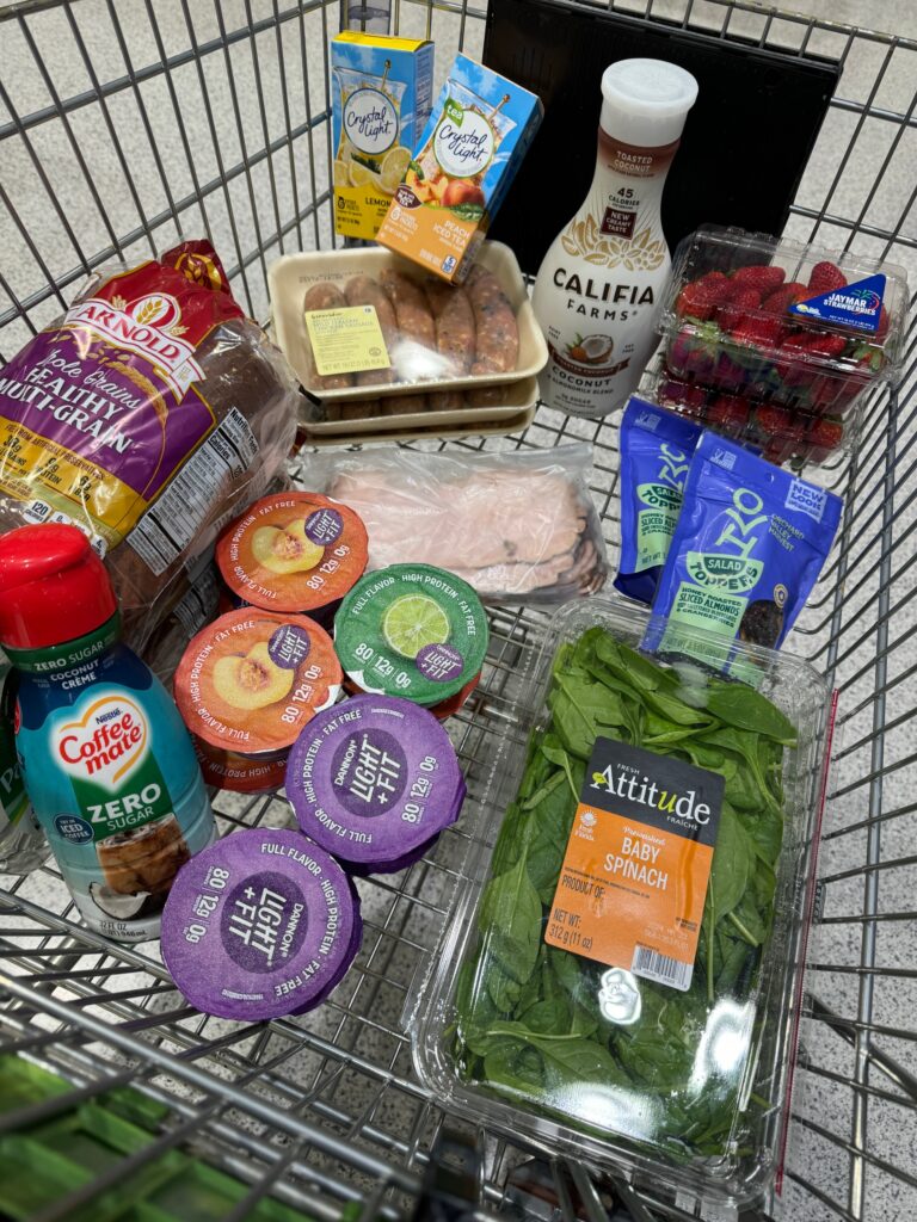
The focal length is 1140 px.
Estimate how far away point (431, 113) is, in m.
0.710
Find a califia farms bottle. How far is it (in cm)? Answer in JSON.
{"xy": [614, 245], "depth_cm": 70.8}
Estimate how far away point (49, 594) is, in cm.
47.1
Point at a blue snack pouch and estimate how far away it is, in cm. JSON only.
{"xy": [744, 549], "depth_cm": 66.8}
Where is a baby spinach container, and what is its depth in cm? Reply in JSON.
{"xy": [638, 911], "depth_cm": 54.1}
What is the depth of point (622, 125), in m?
0.647
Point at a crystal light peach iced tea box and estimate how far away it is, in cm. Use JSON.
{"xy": [460, 170], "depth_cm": 70.2}
